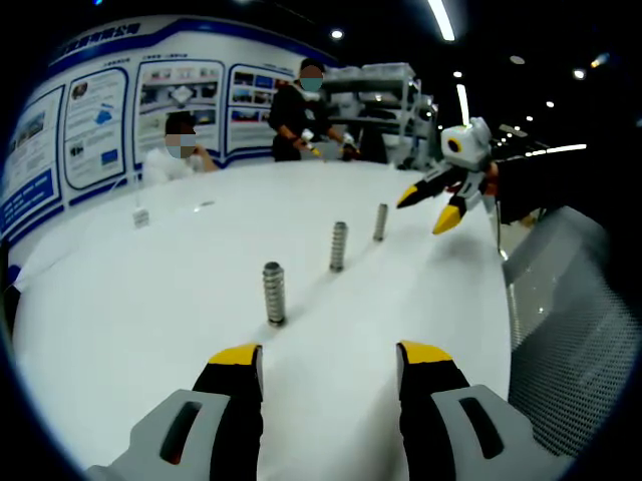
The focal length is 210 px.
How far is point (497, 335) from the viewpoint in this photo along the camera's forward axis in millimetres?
155

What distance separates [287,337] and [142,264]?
23.8cm

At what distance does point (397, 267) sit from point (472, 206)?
146 mm

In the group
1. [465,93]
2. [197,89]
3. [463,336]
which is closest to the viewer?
[463,336]

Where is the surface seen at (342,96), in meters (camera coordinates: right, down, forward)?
(0.256, -2.241, 2.609)

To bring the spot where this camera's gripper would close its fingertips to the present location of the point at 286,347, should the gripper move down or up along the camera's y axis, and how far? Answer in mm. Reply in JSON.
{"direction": "down", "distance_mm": 21}

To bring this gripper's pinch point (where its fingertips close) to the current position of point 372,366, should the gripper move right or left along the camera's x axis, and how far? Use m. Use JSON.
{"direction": "right", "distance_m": 0.032}

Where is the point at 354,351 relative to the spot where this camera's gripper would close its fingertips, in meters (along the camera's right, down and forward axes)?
(0.019, 0.024, 0.037)

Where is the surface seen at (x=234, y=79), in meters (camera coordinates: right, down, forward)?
(-0.962, -1.759, 1.574)

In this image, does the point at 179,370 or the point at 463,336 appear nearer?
the point at 179,370

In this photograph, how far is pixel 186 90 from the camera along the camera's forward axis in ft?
4.142

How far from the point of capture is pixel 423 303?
8.06 inches

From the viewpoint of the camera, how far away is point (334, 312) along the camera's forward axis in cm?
19.0

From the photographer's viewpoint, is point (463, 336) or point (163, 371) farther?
point (463, 336)

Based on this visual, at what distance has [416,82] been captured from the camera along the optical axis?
1.761 meters

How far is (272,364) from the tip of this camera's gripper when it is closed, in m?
0.055

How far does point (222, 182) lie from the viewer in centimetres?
67.1

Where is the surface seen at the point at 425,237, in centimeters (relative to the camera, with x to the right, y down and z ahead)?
(18.1, -1.5, 35.4)

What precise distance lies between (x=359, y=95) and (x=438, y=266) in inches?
145.13

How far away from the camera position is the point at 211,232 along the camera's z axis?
0.315 metres

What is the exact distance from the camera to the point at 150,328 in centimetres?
13.7

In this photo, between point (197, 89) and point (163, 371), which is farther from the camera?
point (197, 89)

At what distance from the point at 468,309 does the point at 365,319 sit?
12.6cm

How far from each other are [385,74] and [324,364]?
8.743 ft

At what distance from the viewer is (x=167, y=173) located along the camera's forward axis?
2.962 feet

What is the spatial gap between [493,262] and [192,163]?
147.3 cm

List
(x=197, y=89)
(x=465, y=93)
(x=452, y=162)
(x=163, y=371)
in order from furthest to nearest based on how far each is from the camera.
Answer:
1. (x=465, y=93)
2. (x=197, y=89)
3. (x=452, y=162)
4. (x=163, y=371)
